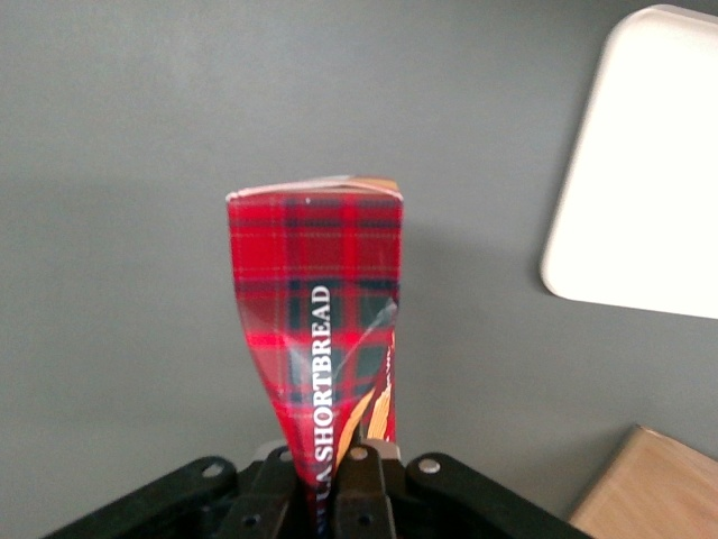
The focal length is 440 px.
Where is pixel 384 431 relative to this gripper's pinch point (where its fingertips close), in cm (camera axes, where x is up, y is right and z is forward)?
(-1.1, 2.1, 1.4)

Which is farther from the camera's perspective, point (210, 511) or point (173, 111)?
point (173, 111)

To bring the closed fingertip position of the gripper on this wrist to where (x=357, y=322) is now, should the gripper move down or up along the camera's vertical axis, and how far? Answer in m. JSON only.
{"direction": "up", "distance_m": 0.042}

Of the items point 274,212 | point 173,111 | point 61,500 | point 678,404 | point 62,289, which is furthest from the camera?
point 678,404

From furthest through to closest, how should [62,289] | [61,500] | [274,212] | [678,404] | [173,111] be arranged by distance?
[678,404]
[61,500]
[62,289]
[173,111]
[274,212]

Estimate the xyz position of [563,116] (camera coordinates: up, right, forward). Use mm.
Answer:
(147, 186, 398)

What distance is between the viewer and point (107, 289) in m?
0.40

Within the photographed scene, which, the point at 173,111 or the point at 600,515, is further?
the point at 600,515

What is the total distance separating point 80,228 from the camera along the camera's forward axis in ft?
1.25

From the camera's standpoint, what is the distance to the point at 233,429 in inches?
18.05

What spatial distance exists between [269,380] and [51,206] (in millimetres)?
379

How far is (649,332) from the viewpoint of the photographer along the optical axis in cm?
47.9

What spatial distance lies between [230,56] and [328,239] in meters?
0.33

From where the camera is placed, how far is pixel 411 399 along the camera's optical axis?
1.545 ft

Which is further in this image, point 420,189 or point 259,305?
point 420,189

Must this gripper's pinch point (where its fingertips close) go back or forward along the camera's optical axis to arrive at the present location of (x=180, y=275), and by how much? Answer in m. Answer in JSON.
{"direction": "forward", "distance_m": 0.241}

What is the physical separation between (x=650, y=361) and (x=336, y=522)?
52.8 cm

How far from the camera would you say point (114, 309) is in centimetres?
40.7

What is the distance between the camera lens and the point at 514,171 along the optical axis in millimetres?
409

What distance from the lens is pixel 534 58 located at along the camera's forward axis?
0.38 m

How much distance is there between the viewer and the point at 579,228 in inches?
16.94

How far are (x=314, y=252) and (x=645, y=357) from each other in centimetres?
52.3

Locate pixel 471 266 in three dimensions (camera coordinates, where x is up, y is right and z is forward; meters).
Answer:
(0.009, 0.109, 0.433)

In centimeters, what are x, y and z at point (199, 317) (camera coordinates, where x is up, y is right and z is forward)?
(-4.0, -15.7, 41.8)

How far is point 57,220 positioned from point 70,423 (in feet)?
0.68

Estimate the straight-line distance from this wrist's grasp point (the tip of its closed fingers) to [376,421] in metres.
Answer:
0.02

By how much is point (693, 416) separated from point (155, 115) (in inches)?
26.25
